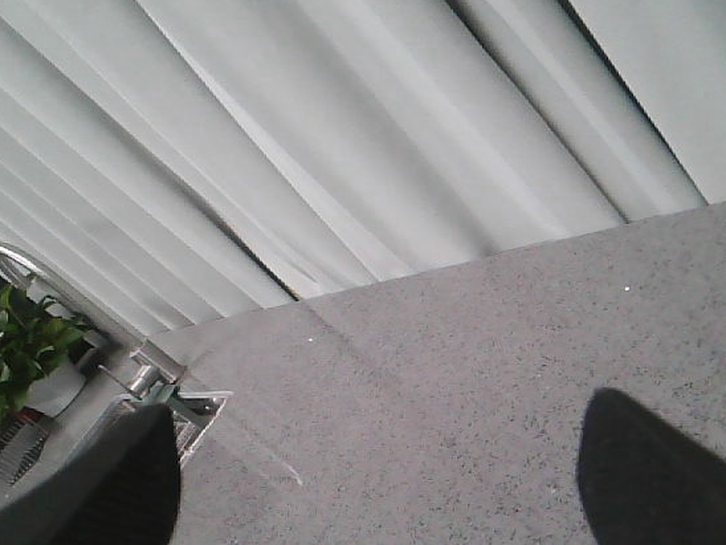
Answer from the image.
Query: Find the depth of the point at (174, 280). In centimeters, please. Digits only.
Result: 127.9
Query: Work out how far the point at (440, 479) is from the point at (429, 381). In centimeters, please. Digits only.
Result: 12.5
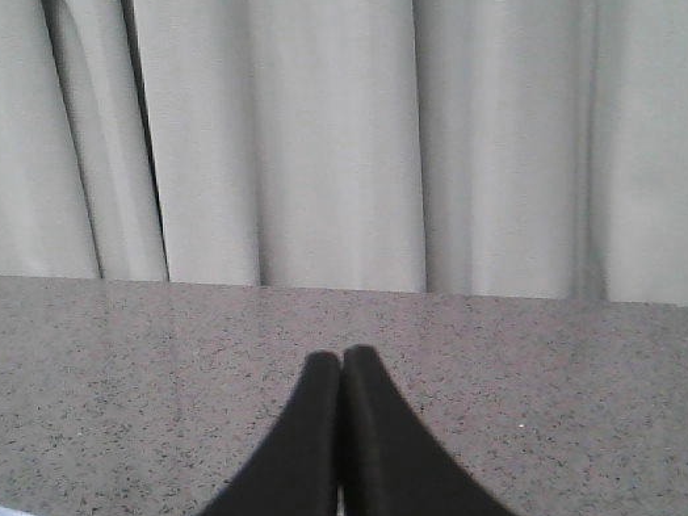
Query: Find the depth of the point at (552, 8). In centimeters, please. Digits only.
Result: 53.2
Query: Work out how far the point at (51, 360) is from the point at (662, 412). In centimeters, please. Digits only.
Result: 45.9
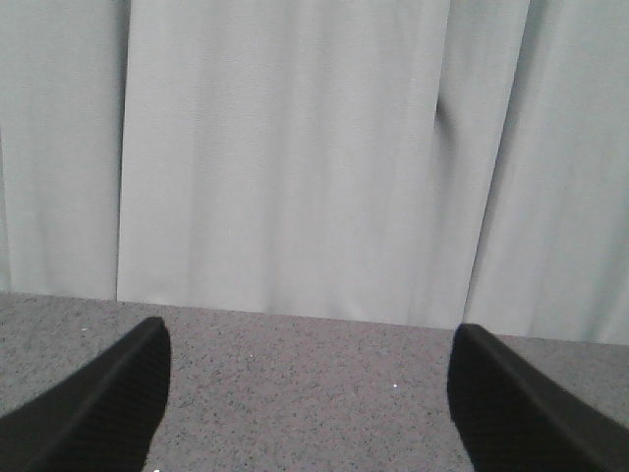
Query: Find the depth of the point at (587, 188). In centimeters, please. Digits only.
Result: 60.3
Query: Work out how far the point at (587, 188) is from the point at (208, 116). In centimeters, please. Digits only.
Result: 46.2
